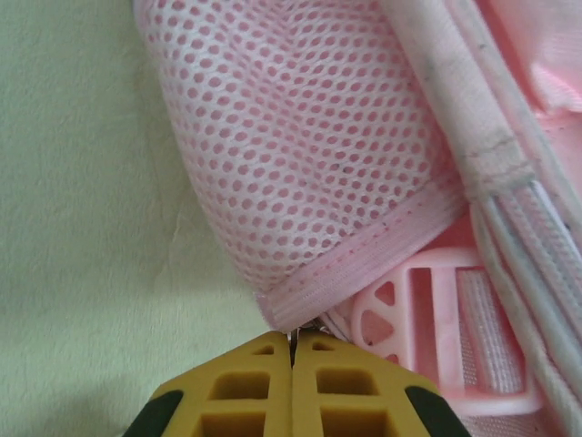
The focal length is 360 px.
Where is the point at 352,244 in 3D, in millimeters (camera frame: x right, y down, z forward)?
(13, 6, 72)

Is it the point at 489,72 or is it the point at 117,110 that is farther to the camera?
the point at 117,110

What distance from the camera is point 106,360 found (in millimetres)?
122

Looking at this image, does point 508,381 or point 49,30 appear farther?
point 49,30

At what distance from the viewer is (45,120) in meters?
0.116

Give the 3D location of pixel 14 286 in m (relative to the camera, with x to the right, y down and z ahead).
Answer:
(-0.087, 0.022, 0.112)

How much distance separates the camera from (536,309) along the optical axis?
0.209 feet

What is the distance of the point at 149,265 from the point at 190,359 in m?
0.038

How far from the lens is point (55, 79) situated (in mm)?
117

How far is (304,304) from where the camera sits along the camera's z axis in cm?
7.5

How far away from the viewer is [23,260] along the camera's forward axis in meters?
0.113

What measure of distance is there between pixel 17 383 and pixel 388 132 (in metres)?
0.134

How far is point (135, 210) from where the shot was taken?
0.413 ft

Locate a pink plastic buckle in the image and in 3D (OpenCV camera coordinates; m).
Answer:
[423,315], at (0.028, 0.020, 0.072)

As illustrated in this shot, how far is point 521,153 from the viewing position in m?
0.062

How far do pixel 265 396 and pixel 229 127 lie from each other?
0.177 ft

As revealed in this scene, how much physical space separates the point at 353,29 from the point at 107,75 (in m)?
0.093
